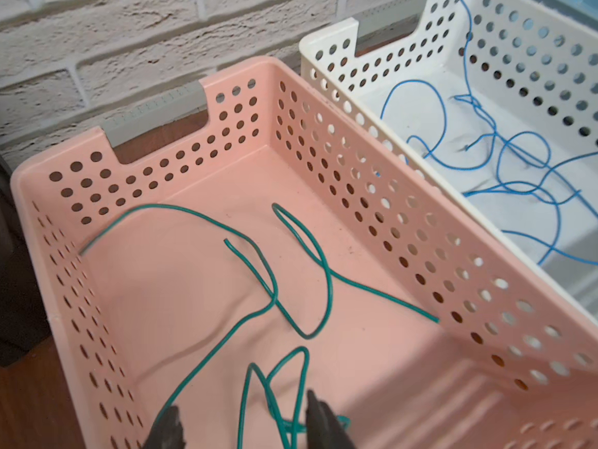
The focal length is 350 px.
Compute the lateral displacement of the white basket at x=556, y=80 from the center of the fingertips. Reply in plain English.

I'd say 10.4 inches to the right.

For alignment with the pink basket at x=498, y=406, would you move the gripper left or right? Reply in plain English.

For the pink basket at x=498, y=406, it's right.

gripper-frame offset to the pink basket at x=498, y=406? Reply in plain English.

Shift 6.0 inches to the right, 4.1 inches down and 3.0 inches forward.

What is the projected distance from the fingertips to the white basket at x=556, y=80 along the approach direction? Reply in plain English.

10.0 inches.

